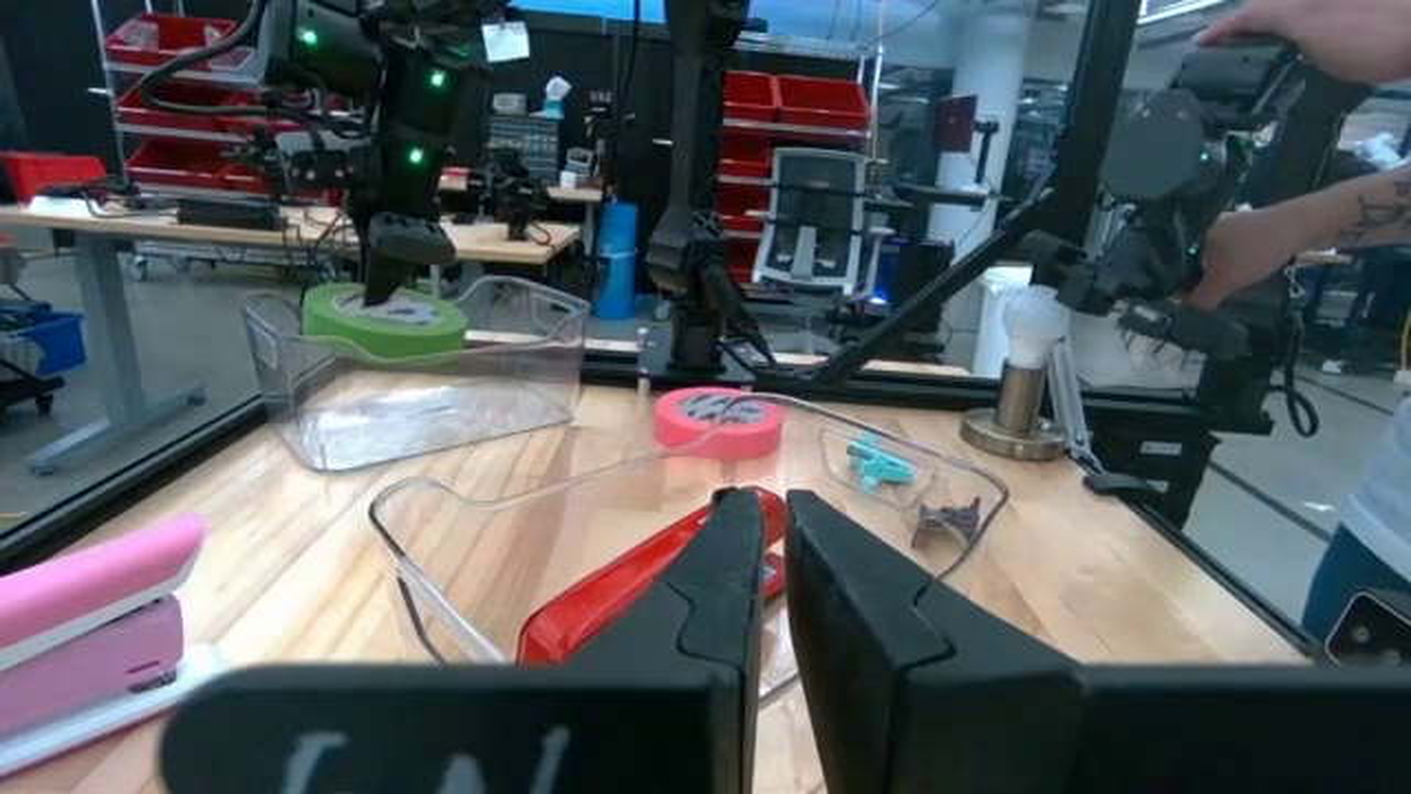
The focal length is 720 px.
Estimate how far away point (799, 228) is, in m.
3.398
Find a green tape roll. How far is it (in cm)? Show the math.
Position in the image: (433, 334)
Endpoints: (302, 313), (464, 331)
Size in the image = sqrt((464 - 302)**2 + (331 - 313)**2) = 163 px
Physical size ~ 11.8 cm
Distance from the camera = focal length * physical size / size in the image = 720 * 11.8 / 163 = 52.1 cm
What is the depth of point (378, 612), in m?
0.382
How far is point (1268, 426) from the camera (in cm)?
79.1
